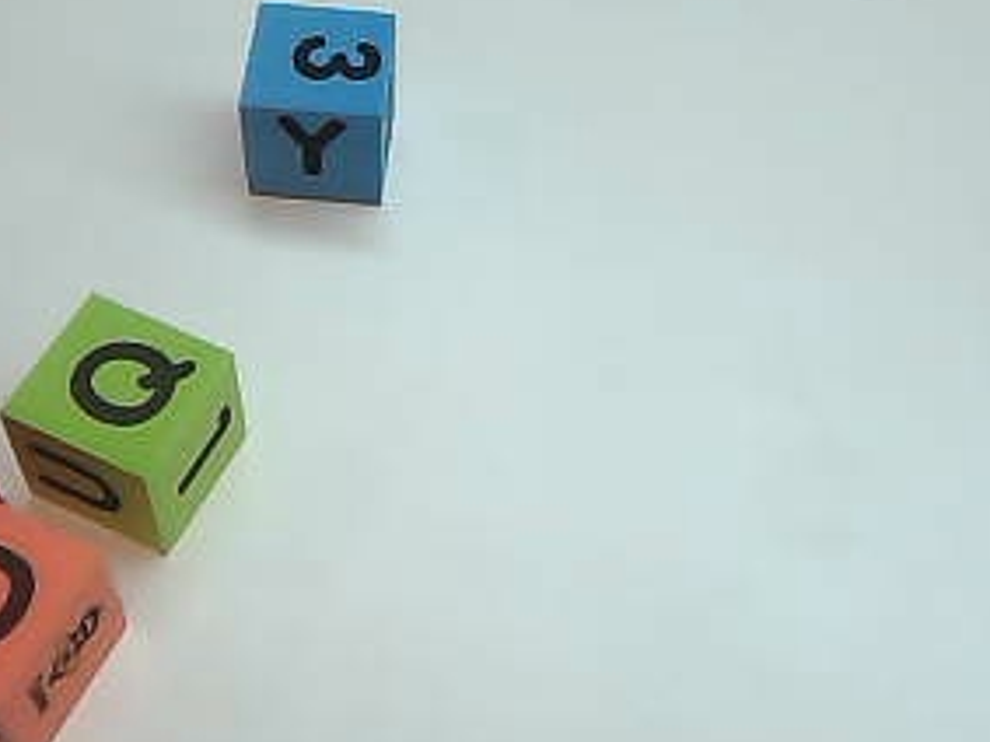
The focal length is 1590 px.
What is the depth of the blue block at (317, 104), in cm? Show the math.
Actual span ≈ 6.8 cm
Endpoints: (311, 198), (325, 9)
Span in the image = √((325 - 311)² + (198 - 9)²) = 190 px
Distance from the camera = focal length × actual span / span in the image = 1590 × 6.8 / 190 = 56.9 cm
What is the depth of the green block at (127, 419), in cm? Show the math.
Actual span ≈ 6.7 cm
Endpoints: (31, 371), (221, 467)
Span in the image = √((221 - 31)² + (467 - 371)²) = 213 px
Distance from the camera = focal length × actual span / span in the image = 1590 × 6.7 / 213 = 50.0 cm
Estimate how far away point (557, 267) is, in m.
0.575
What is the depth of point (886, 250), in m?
0.587
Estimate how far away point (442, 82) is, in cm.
62.6
